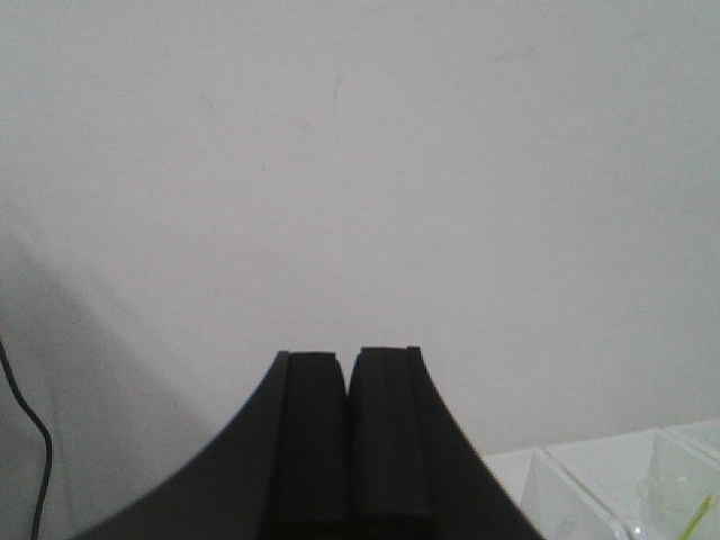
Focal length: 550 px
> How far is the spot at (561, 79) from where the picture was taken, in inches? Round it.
30 in
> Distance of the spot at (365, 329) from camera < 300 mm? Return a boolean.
false
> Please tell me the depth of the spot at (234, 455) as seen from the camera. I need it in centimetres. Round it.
8 cm
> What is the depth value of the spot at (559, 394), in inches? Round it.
31 in
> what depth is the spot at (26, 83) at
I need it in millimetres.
700 mm
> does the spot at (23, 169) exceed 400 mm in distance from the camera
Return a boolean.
true
